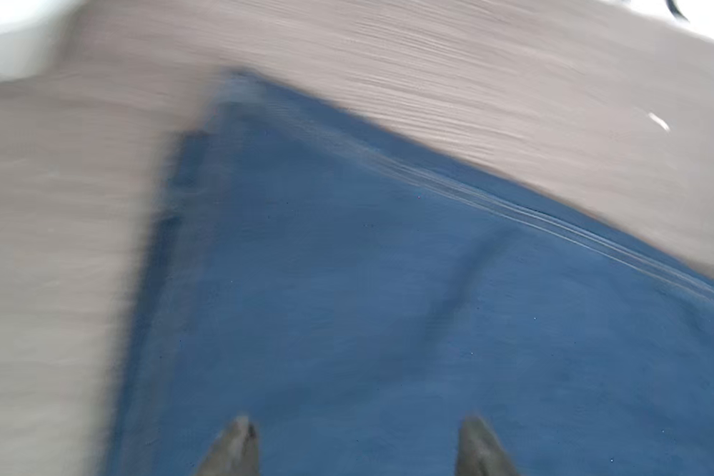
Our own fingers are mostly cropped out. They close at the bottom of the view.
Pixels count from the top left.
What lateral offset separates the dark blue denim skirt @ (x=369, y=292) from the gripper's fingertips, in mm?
Right by 14 mm.
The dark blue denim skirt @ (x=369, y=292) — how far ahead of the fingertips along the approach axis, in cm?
14.8 cm.
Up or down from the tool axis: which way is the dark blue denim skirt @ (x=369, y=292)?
Down.
